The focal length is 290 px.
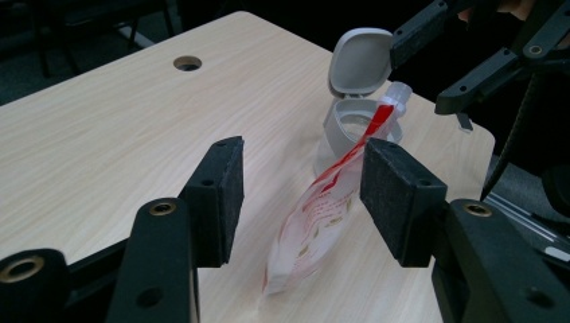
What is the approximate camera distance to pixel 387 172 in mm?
90

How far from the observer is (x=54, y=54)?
4.658ft

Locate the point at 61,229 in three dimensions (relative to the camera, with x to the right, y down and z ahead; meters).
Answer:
(-0.233, 0.070, 0.301)

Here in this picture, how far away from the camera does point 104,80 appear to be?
0.457 meters

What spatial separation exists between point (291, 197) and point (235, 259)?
10.4cm

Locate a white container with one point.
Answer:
(350,124)

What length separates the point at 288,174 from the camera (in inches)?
15.49

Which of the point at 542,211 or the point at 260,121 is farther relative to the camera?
the point at 542,211

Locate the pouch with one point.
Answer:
(309, 228)

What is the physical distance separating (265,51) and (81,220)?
43.1cm

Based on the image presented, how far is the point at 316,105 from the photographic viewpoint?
497 millimetres

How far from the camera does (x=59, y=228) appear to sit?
0.302 metres

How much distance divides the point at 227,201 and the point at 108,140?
371mm

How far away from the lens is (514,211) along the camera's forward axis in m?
1.241

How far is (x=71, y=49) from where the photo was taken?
149.9cm

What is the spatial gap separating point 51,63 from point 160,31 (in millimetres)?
589

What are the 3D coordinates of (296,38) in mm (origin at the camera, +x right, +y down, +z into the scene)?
(25, -269, 635)

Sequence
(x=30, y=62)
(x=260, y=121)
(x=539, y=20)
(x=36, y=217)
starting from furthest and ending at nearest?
(x=30, y=62), (x=260, y=121), (x=36, y=217), (x=539, y=20)

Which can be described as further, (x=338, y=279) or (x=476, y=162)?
(x=476, y=162)
